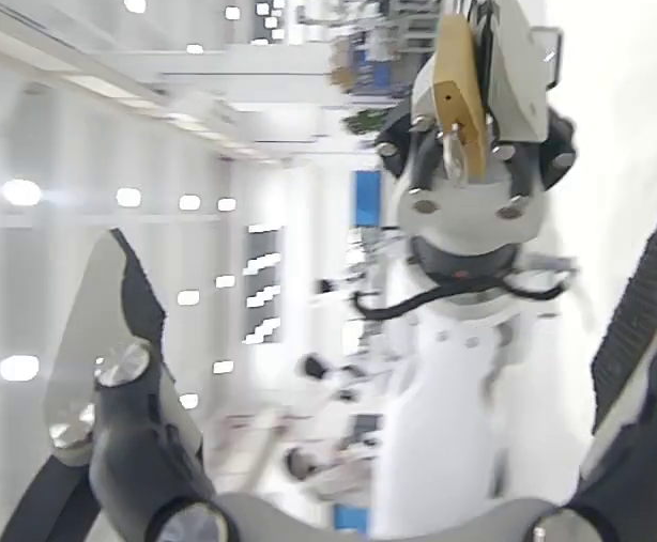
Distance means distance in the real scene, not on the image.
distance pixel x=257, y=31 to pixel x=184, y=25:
1.00 m
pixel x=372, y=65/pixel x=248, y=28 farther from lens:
pixel x=248, y=28
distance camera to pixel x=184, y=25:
5.90 m
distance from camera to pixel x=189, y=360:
6.67 m
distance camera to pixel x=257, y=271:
7.14 m
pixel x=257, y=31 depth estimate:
6.46 m
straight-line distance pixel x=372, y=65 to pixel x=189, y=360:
4.26 m
